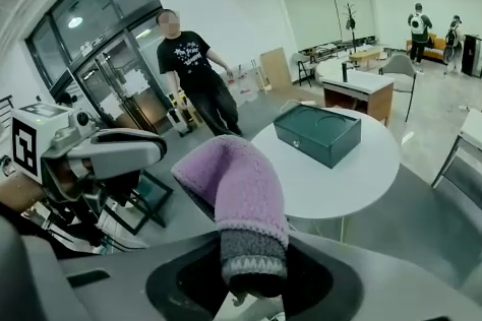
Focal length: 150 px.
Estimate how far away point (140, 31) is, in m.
2.28
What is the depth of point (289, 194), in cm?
37.2
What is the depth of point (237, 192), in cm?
8.6
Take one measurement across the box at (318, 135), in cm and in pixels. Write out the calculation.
Physical span ≈ 26.4 cm
Edges: (273, 123), (355, 146)
Span in the image = √((355 - 273)² + (146 - 123)²) = 85 px
